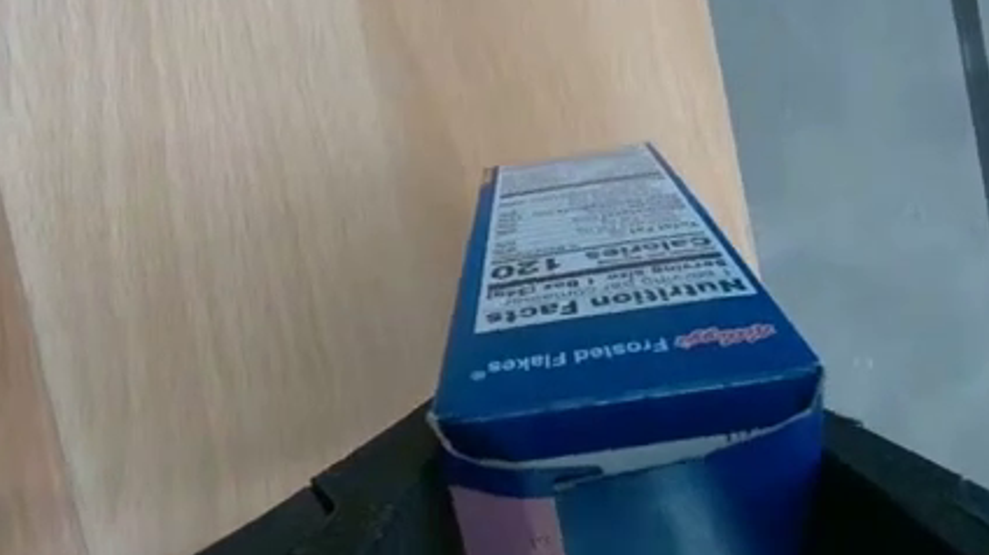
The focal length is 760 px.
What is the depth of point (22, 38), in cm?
17.2
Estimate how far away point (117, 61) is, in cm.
17.8
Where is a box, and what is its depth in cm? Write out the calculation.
Position in the image: (626, 402)
Edges: (435, 425), (819, 425)
Span in pixels = 819 - 435 = 384 px
Real span ≈ 4.1 cm
Distance from the camera = focal length · real span / span in pixels = 760 · 4.1 / 384 = 8.1 cm
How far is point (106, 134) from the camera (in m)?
0.177
